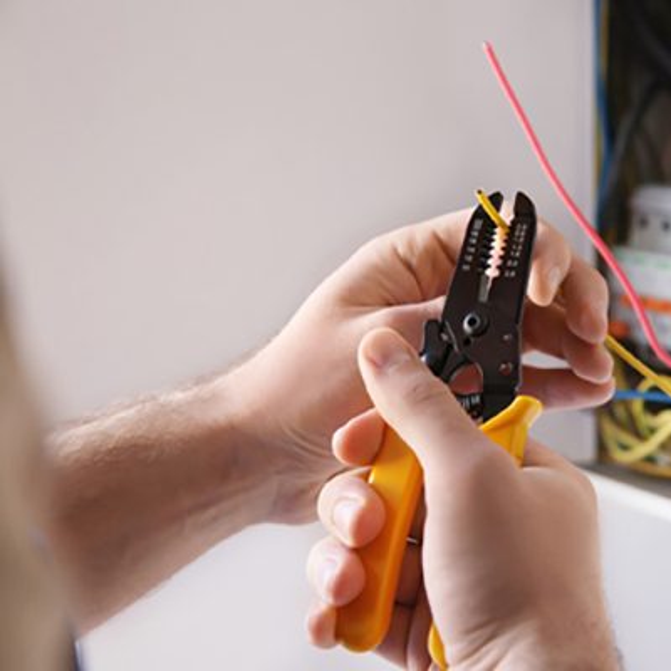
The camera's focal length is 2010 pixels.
What depth does the camera see the wire stripper tool at (494, 405) at? Round it. Write numbers in words.
Sixty-nine centimetres
Could you work out the distance between the wire stripper tool at (494, 405) and pixel (106, 215)? Round it. Write numbers in words.
Twenty centimetres
How far back from the lens is pixel (106, 215)? Round it. Write numbers in words.
Eighty centimetres
If I'm looking through this camera, how far away is pixel (62, 9)? Round it. Write numbers in words.
Seventy-seven centimetres
Looking at this photo, what's the depth of pixel (98, 94)? Round it. Write numbers in words.
Seventy-nine centimetres
how about pixel (452, 103), is it farther than 200 centimetres from the camera
Nope
Distance from pixel (62, 9) to pixel (98, 94)? Round it. Write numbers in words.
Four centimetres
